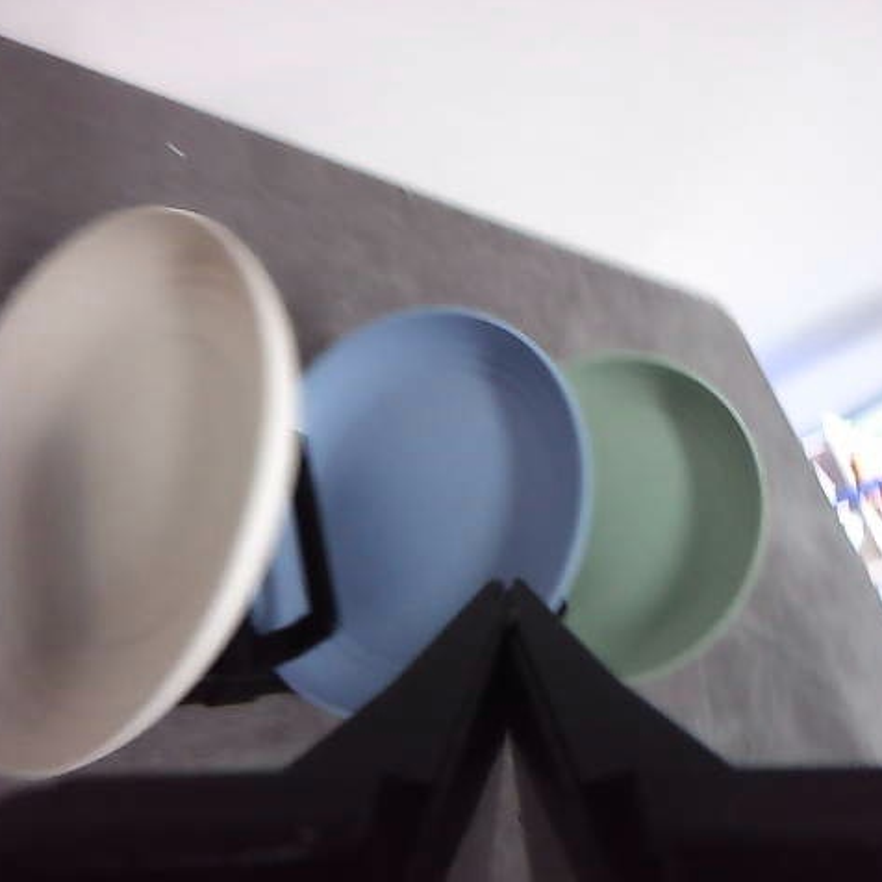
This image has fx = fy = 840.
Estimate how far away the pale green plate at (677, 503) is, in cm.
48.4
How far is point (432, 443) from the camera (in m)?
0.429
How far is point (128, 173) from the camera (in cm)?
53.2
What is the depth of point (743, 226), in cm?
96.2
